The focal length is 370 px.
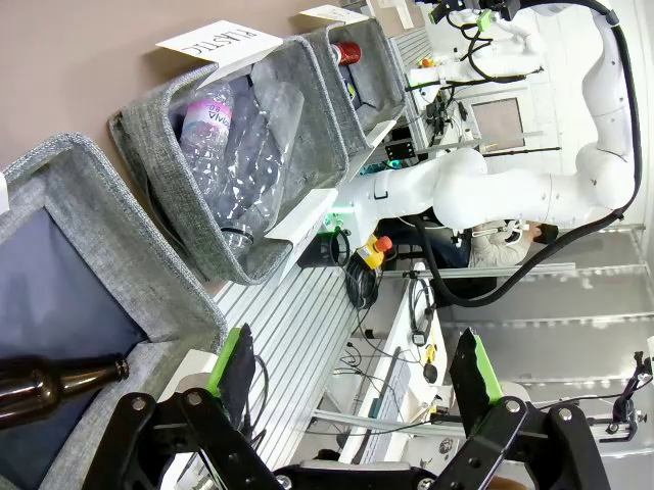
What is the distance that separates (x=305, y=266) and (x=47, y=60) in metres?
0.597

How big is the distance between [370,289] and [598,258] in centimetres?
270.5

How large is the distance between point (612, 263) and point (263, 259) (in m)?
3.241

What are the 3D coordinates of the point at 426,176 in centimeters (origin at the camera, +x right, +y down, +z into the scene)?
(22.3, -16.1, 74.1)

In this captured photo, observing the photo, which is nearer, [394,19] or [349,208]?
[349,208]

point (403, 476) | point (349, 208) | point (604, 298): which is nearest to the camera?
point (403, 476)

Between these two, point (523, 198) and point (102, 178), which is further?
point (523, 198)

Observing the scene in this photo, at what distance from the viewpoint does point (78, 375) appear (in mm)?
240

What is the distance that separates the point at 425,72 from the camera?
1.475 m

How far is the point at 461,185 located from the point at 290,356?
0.470m

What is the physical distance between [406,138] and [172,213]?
149.5cm

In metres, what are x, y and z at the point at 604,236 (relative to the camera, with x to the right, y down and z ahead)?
(2.588, -0.153, 2.675)

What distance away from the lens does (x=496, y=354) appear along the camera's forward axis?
2.277 metres

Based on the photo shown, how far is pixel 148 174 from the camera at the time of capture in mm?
309

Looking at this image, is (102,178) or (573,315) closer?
(102,178)

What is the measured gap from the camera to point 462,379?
4.96 inches

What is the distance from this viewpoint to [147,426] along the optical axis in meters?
0.087

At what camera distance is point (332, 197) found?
488 mm

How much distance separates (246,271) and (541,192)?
0.570 m

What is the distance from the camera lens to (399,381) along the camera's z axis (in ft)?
3.089

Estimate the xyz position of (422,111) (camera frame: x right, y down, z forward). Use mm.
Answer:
(463, -636, 1545)

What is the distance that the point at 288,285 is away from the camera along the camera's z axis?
2.392 ft

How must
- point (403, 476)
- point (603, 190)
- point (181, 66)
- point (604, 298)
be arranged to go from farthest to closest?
point (604, 298)
point (603, 190)
point (181, 66)
point (403, 476)
